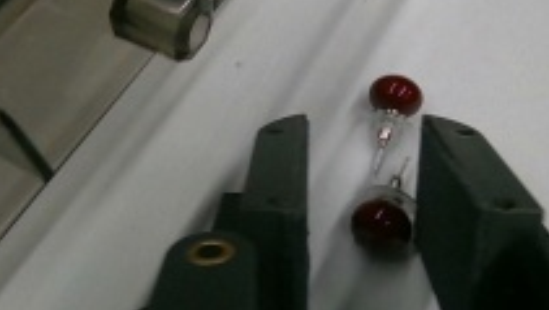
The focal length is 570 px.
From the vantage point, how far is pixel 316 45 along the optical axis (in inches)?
5.43

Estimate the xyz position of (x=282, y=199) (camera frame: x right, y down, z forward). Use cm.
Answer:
(0.1, 0.6, 7.6)

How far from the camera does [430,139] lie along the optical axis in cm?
8.7

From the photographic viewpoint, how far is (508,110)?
0.416 feet

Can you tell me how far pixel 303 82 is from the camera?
5.24 inches

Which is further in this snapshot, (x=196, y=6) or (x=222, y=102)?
(x=222, y=102)

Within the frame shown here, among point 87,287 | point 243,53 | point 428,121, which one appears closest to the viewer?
point 428,121

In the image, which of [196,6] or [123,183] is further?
[123,183]

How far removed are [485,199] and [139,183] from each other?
76 millimetres

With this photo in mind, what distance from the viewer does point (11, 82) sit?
2.59 inches

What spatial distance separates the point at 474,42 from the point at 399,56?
0.065 feet

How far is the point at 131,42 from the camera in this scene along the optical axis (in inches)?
3.07

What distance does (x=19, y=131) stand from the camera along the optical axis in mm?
72

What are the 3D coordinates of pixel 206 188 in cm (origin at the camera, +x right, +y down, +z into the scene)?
(-1.4, 0.7, 12.1)

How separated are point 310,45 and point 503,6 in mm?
52

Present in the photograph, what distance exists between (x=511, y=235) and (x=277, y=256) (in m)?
0.03

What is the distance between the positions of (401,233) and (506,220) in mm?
39

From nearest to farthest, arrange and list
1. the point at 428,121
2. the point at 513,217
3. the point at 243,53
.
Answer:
the point at 513,217
the point at 428,121
the point at 243,53

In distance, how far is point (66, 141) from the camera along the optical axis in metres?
0.08

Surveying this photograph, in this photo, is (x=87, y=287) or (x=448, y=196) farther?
(x=87, y=287)

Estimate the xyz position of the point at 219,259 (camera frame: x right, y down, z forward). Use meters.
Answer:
(-0.006, 0.012, 0.068)

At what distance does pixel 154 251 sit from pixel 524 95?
90mm

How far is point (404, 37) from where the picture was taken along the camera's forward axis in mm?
138
